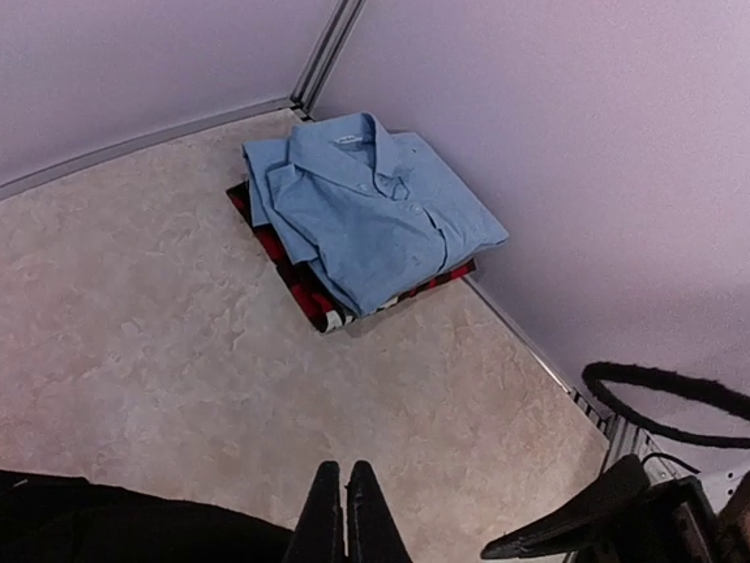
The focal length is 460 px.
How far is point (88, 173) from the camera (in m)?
0.466
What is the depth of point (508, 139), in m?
0.575
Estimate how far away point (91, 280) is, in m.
0.398
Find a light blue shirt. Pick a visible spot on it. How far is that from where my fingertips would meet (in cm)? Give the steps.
Where the fingertips would meet: at (343, 478), depth ≈ 9.4 cm
Light blue shirt: at (360, 203), depth ≈ 49.5 cm
Ahead = object depth − fingertip depth = 49.5 − 9.4 = 40.1 cm
Right of the fingertips ≈ 2.3 cm
Down from the fingertips ≈ -10.2 cm
Distance = √(ahead² + right² + down²) = √(40.1² + 2.3² + (-10.2)²) = 41.4 cm
